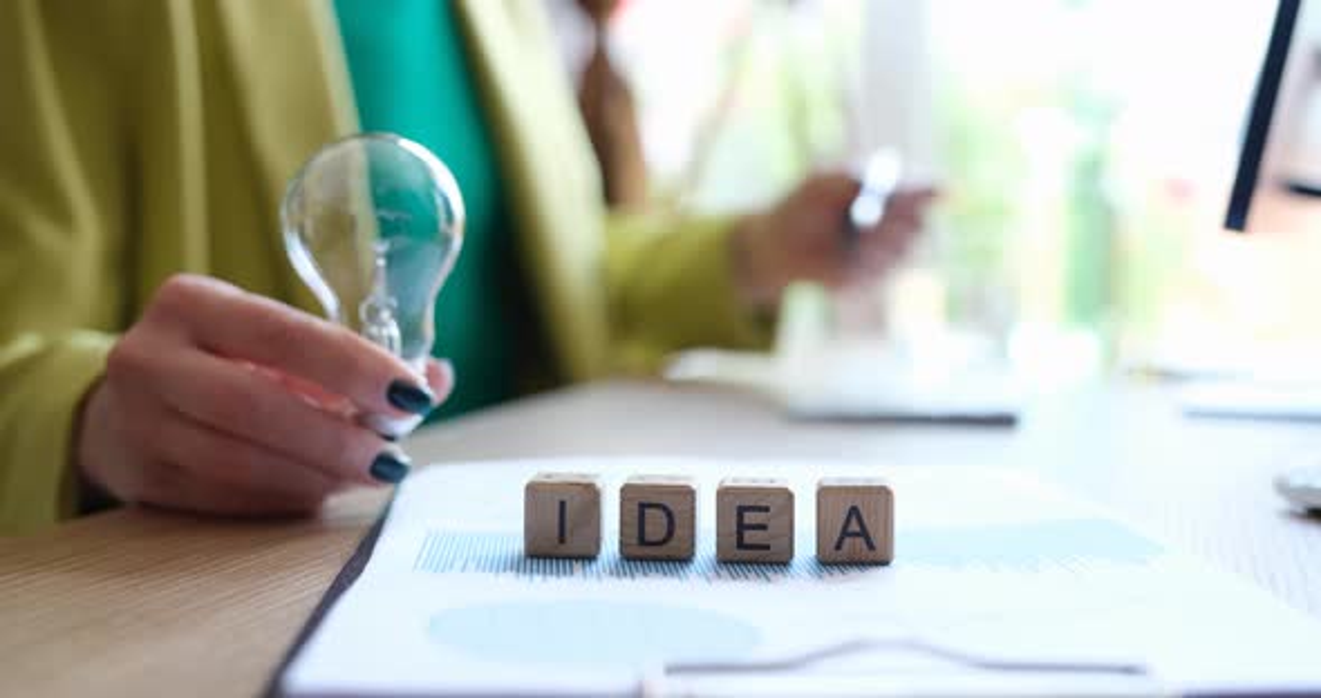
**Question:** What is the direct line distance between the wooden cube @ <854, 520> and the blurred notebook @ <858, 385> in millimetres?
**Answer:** Close to 483 mm.

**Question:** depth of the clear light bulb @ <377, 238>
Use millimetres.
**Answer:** About 704 mm from the camera.

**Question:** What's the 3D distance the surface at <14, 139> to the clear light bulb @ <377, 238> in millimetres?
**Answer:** ~227 mm

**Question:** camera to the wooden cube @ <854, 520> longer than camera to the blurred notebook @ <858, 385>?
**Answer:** Nope

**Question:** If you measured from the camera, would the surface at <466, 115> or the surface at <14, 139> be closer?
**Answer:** Pretty sure it's the surface at <14, 139>.

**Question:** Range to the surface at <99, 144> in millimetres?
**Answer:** It's about 907 mm away.

